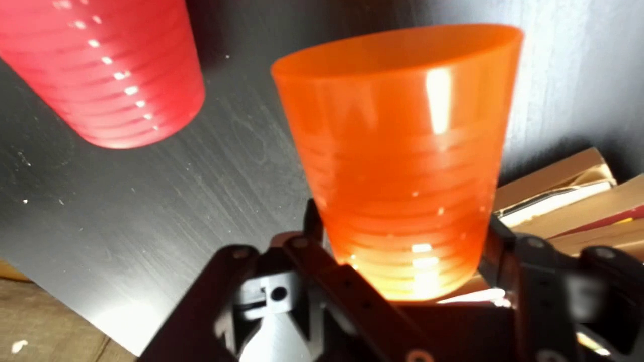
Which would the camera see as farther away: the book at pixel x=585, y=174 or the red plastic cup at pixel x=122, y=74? the book
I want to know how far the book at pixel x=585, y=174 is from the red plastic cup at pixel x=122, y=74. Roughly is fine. approx. 22 centimeters
